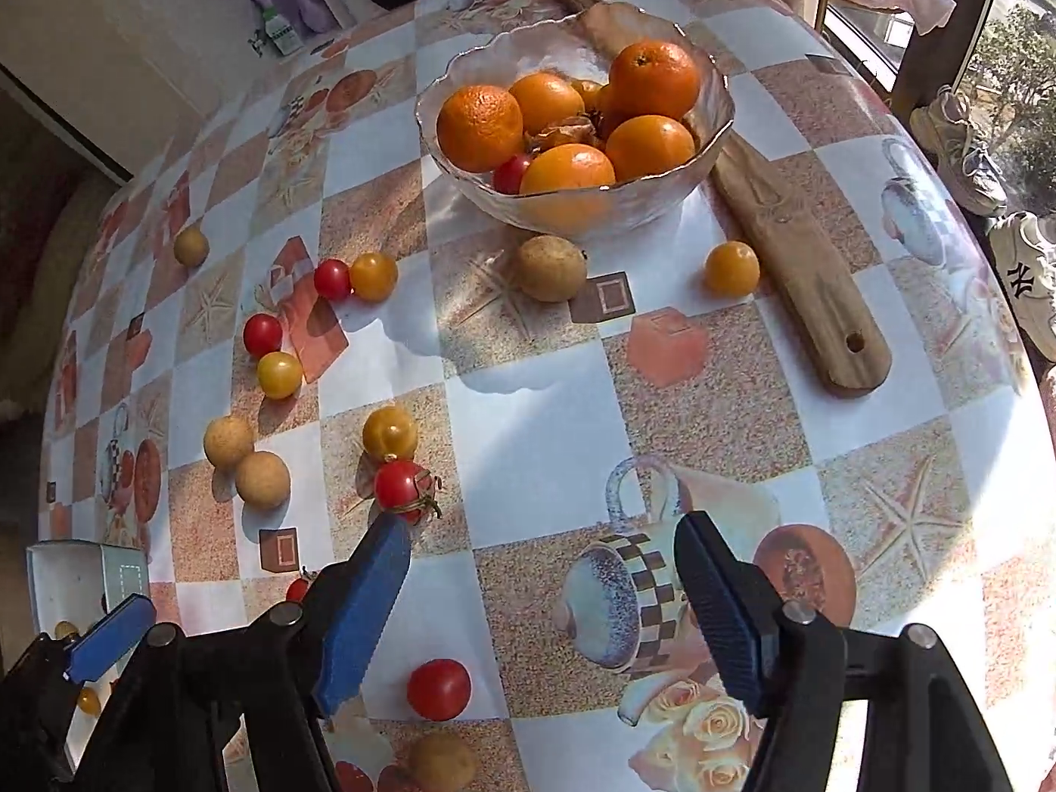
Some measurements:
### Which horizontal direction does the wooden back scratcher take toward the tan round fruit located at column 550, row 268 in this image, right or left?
left

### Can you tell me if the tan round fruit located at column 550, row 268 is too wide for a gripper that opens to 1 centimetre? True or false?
true

